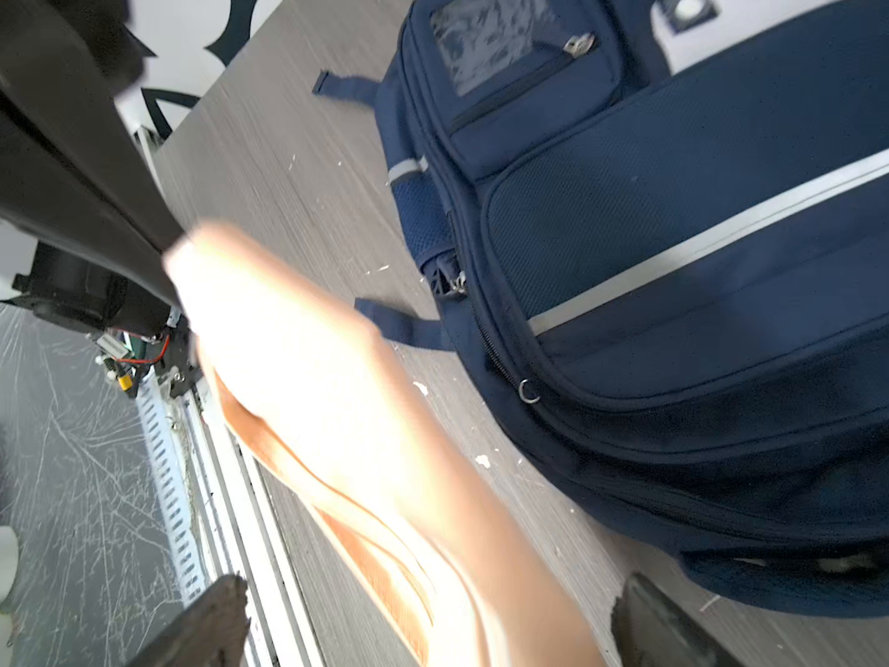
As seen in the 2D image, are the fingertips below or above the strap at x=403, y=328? The fingertips appear below the strap at x=403, y=328 in the 2D image.
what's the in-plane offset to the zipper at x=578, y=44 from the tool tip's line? Relative to where the gripper currently aims, the zipper at x=578, y=44 lies 93 mm to the right and 130 mm up.
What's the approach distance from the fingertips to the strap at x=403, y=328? The along-axis distance from the fingertips to the strap at x=403, y=328 works out to 267 mm.
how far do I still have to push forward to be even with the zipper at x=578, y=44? Moving straight along its axis, the tool tip reaches the level of the zipper at x=578, y=44 after 256 mm.
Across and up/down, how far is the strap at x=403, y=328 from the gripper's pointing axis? The in-plane displacement from the gripper axis to the strap at x=403, y=328 amounts to 24 mm to the left and 57 mm down.
